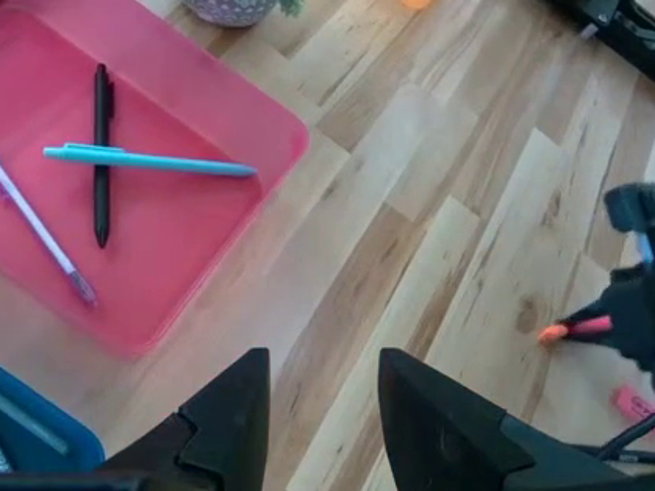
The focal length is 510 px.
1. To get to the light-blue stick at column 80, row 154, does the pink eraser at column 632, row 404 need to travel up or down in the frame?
up
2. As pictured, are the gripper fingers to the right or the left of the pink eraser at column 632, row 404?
left
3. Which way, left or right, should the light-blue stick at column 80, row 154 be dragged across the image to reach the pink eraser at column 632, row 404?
right
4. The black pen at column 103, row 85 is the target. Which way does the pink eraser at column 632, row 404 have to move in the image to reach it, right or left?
left
